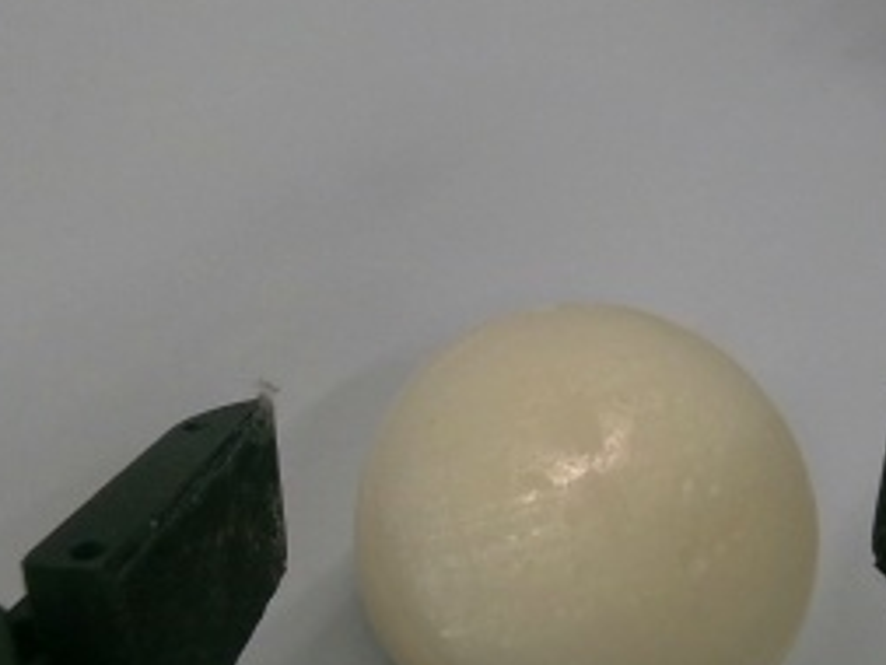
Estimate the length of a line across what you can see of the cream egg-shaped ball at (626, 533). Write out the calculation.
Physical size ≈ 6.3 cm
Endpoints: (358, 533), (814, 533)
Apparent size = 814 − 358 = 456 px
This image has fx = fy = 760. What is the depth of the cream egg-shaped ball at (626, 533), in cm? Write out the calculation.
Depth = focal length × physical size / apparent size = 760 × 6.3 / 456 = 10.5 cm
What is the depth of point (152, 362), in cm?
14.7
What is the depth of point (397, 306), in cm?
15.6
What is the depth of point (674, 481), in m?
0.103
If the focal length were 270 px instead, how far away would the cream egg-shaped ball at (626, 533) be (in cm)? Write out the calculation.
Depth = focal length × physical size / apparent size = 270 × 6.3 / 456 = 3.7 cm
